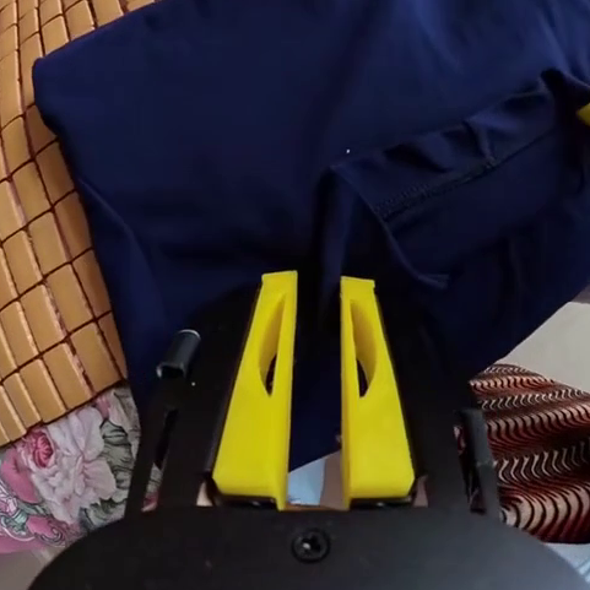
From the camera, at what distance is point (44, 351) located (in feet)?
0.72

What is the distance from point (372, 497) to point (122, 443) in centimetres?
22.9

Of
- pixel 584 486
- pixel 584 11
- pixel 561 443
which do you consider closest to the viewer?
pixel 584 11

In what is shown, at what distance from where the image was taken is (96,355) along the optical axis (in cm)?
22.3

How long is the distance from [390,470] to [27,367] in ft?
0.90

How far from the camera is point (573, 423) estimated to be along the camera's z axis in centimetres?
39.8

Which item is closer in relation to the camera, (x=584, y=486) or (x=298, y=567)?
(x=298, y=567)

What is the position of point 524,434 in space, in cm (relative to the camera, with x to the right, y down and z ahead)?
(32.8, 20.9, 41.1)

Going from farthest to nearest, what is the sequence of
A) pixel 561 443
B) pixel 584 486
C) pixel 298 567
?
pixel 561 443, pixel 584 486, pixel 298 567

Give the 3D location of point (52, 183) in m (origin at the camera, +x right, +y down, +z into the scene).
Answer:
(-0.187, -0.081, 0.219)

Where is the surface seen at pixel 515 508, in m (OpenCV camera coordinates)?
(0.223, 0.228, 0.275)

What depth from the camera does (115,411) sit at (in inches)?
8.87

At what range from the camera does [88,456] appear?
0.23 metres

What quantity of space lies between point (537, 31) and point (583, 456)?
480 millimetres

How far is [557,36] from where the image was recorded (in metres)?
0.20

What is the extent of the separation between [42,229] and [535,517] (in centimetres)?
52.1

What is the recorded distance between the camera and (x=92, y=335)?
223 mm

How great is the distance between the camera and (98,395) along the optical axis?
22.4 centimetres

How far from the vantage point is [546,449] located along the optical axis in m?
0.36

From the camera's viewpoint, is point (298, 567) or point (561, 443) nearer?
point (298, 567)

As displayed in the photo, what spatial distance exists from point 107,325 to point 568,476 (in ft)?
1.61

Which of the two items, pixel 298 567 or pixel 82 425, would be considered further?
pixel 82 425

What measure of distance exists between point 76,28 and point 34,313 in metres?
0.24
